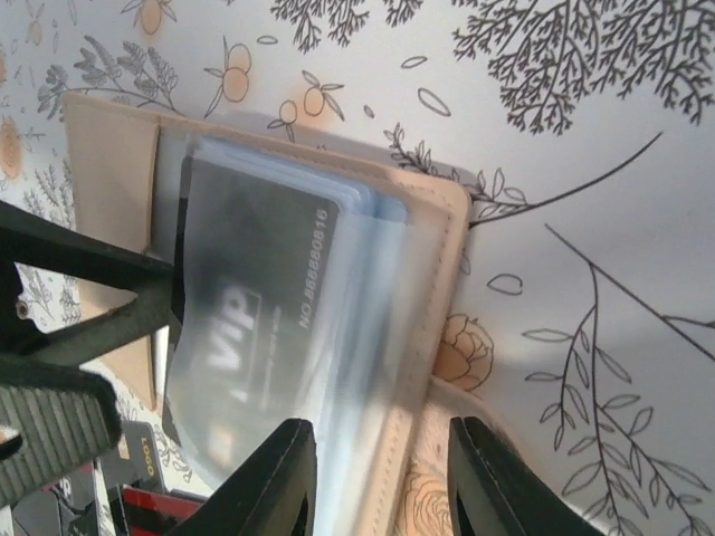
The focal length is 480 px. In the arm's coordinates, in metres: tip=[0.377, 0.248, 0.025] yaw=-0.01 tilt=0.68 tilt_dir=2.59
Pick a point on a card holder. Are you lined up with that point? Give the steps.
Card holder: at (111, 128)
Spot straight below the gripper: (420, 422)
Gap right in the picture: about -0.117 m
Gap up in the picture: about 0.076 m
Picture right, in the arm's axes = (cos(yaw), sin(yaw)) = (cos(-0.01), sin(-0.01)) = (1.000, -0.010)
Picture up, in the arm's axes = (-sin(yaw), cos(yaw)) = (0.010, 1.000)
Move = gap right * picture right + gap up * picture up = -0.117 * (1.000, -0.010) + 0.076 * (0.010, 1.000) = (-0.116, 0.077) m
Goal = tip + move = (0.377, 0.248) + (-0.116, 0.077) = (0.261, 0.325) m
Distance to move = sqrt((-0.116)^2 + 0.077^2) = 0.139 m
Lined up (within 0.02 m)? 0.139 >= 0.02, so no
